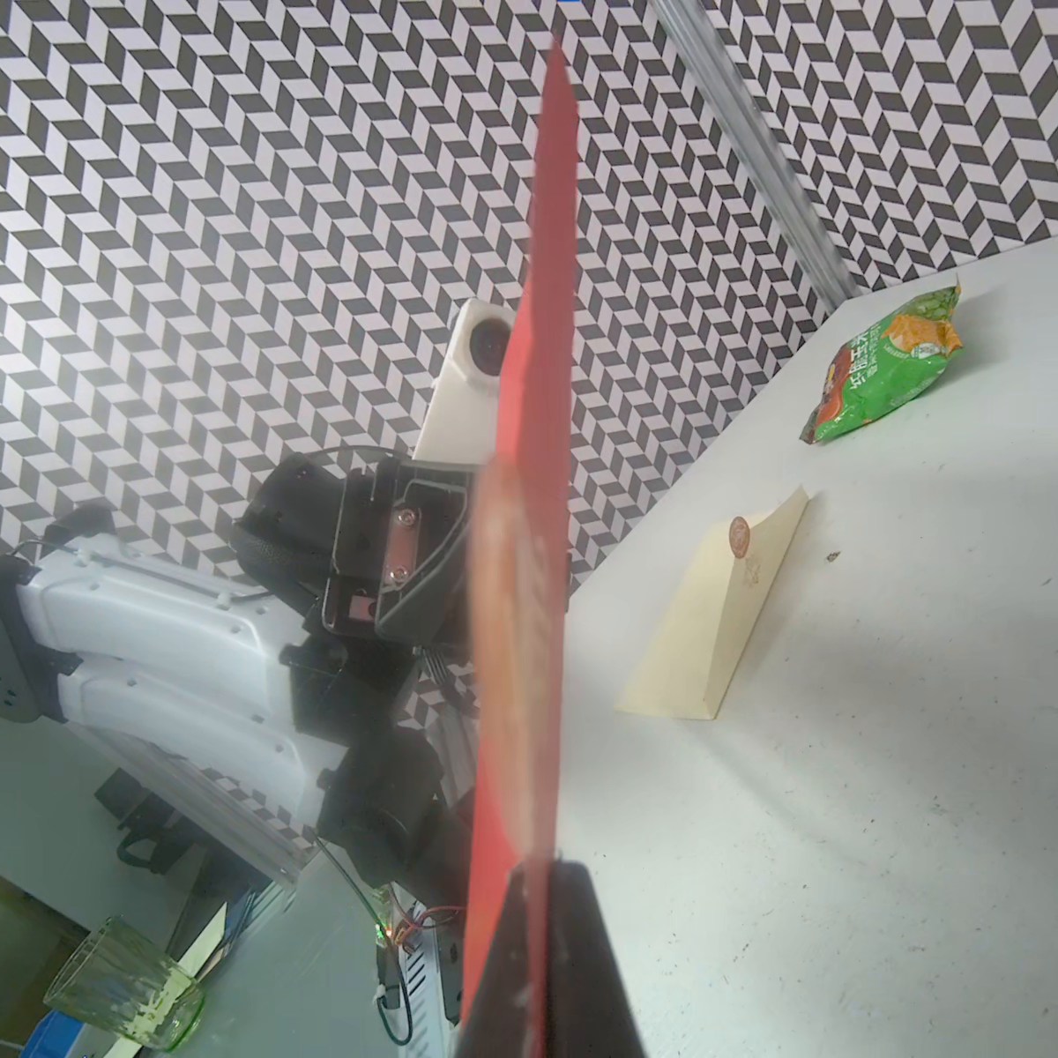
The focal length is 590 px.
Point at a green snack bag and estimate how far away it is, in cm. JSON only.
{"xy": [898, 354], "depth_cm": 47.7}
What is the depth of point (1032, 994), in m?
0.20
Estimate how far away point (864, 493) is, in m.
0.45
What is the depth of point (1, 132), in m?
0.53
